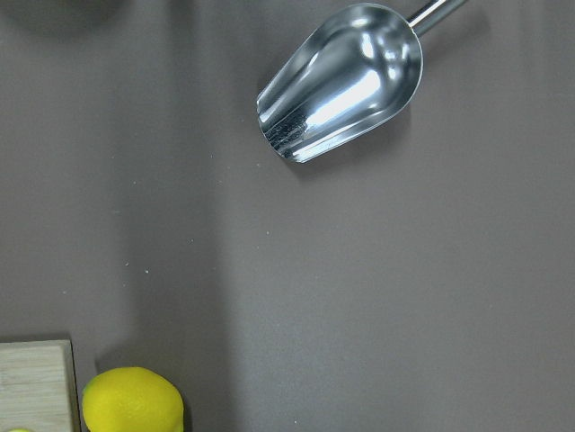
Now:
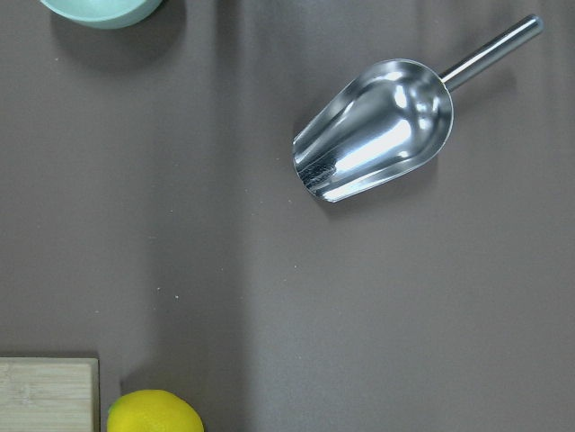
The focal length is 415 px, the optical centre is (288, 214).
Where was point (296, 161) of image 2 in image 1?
[262, 121]
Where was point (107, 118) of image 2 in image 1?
[57, 86]
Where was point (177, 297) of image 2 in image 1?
[147, 271]
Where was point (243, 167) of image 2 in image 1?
[207, 131]
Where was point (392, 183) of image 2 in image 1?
[363, 137]
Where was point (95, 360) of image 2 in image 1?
[67, 341]
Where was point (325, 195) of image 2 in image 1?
[294, 156]
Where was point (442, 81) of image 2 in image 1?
[410, 25]
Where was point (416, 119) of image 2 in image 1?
[385, 68]
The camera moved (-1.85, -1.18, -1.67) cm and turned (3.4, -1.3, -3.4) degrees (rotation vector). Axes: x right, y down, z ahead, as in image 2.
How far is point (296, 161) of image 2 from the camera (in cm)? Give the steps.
In image 1: (262, 121)
Lens distortion: small
Without the rotation = (262, 121) rotated by (-3.4, 1.3, 3.4) degrees = (276, 146)
Disparity in x = 276 − 296 = -20 px
Pixels from centre = 276 − 288 = -12 px
Depth = (focal length × move right − pixels from centre × move ahead) / disparity = (415 × (-1.85) − (-12) × (-1.67)) / (-20) = (-767.75 − 20.04) / (-20) = -787.79 / (-20) = 39.4 cm
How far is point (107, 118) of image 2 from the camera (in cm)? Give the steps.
In image 1: (57, 86)
Lens distortion: small
Without the rotation = (57, 86) rotated by (-3.4, 1.3, 3.4) degrees = (80, 101)
Disparity in x = 80 − 107 = -27 px
Pixels from centre = 80 − 288 = -208 px
Depth = (focal length × move right − pixels from centre × move ahead) / disparity = (415 × (-1.85) − (-208) × (-1.67)) / (-27) = (-767.75 − 347.36) / (-27) = -1115.11 / (-27) = 41.3 cm
